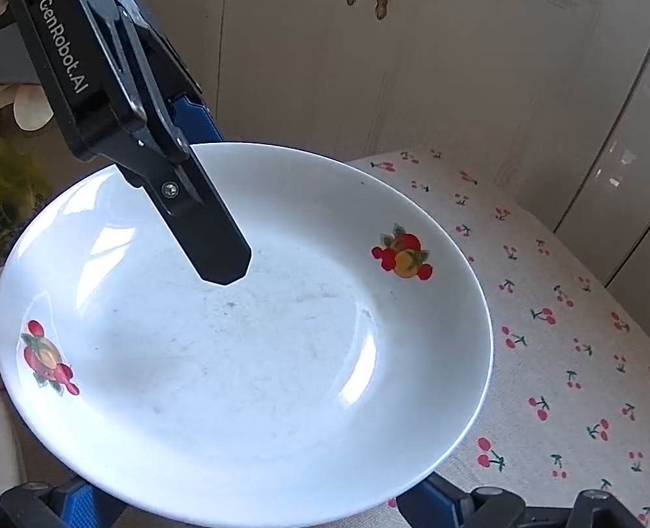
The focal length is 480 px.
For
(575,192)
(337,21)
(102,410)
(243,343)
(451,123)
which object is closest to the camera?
(102,410)

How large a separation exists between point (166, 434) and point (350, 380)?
63 millimetres

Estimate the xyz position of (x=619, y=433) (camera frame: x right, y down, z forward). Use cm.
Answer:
(16.5, 8.3, 21.9)

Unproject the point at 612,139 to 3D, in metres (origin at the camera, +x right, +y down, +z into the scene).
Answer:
(0.300, -0.141, 0.433)

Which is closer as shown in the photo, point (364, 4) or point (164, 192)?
point (164, 192)

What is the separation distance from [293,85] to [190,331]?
738 millimetres

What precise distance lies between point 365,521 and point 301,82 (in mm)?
752

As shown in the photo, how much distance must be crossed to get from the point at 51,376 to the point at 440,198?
0.890 ft

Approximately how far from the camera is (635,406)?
235mm

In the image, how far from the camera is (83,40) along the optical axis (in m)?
0.101

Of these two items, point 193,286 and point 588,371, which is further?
point 588,371

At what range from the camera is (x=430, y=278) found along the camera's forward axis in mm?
182

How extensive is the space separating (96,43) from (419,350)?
0.137m

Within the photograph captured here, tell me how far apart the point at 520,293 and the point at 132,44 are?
0.242 meters

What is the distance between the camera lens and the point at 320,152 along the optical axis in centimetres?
82.6

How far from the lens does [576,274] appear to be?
11.97 inches

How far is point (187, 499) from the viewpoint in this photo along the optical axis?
0.100 m

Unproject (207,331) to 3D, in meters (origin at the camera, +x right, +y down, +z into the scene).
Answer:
(-0.040, 0.023, 0.163)

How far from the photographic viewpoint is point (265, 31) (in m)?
0.810

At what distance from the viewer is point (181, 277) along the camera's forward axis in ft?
0.577

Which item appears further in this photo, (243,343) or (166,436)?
(243,343)

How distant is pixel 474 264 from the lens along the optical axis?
0.938 feet

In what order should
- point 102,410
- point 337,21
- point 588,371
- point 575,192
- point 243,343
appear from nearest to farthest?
1. point 102,410
2. point 243,343
3. point 588,371
4. point 575,192
5. point 337,21
